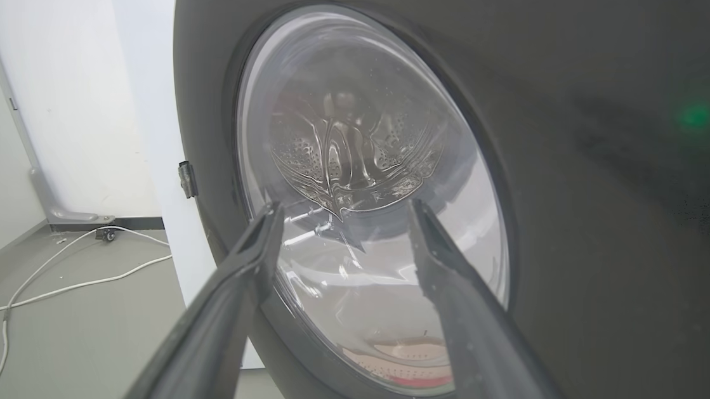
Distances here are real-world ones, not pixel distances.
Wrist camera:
Distance (the spot at pixel (14, 272), the spot at pixel (83, 25)) = 0.772m
the spot at pixel (34, 58) range from camera = 0.823m
nearer of the spot at pixel (141, 25) and the spot at pixel (14, 272) = The spot at pixel (141, 25)
depth order the spot at pixel (18, 222) vs the spot at pixel (83, 25) - farther = The spot at pixel (18, 222)
real distance the spot at pixel (72, 149) to the spot at pixel (93, 253) = 0.346m
camera range to the spot at pixel (72, 149) = 0.958m
